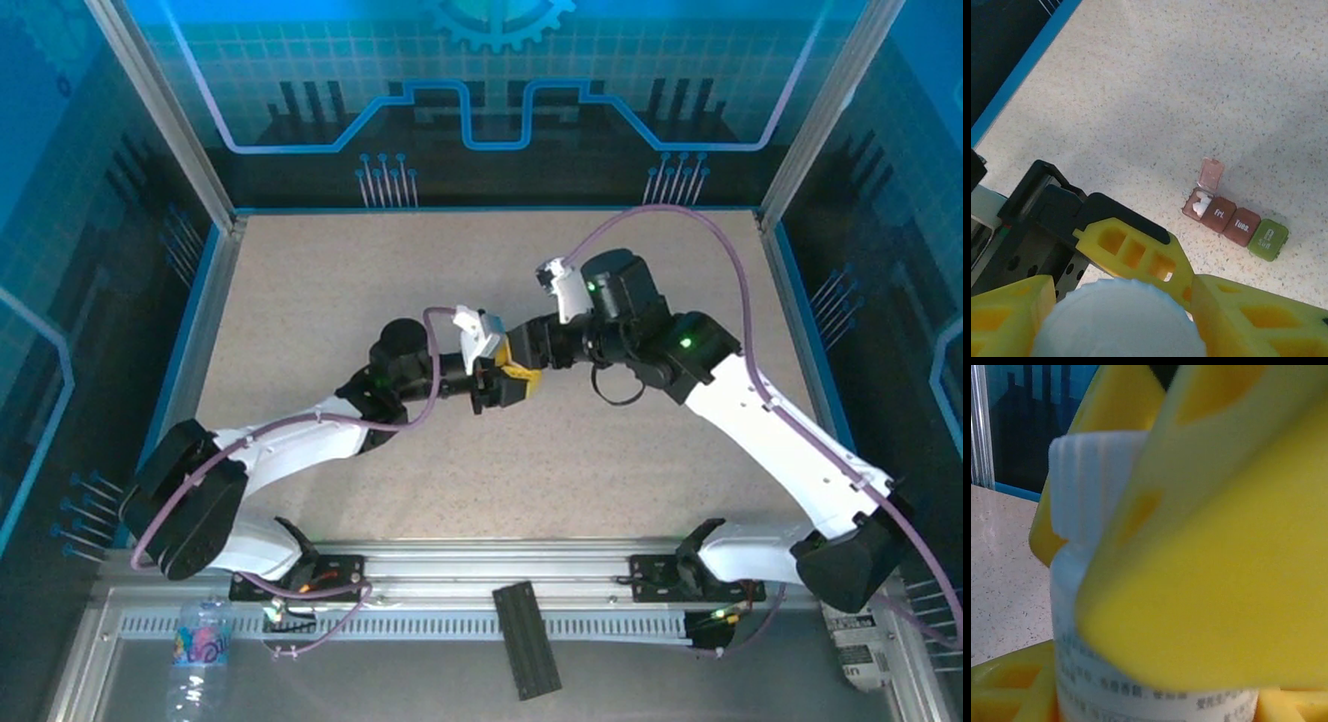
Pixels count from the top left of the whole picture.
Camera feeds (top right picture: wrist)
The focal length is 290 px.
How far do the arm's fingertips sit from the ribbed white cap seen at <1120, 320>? 2.8cm
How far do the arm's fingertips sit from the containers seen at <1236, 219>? 27.1cm
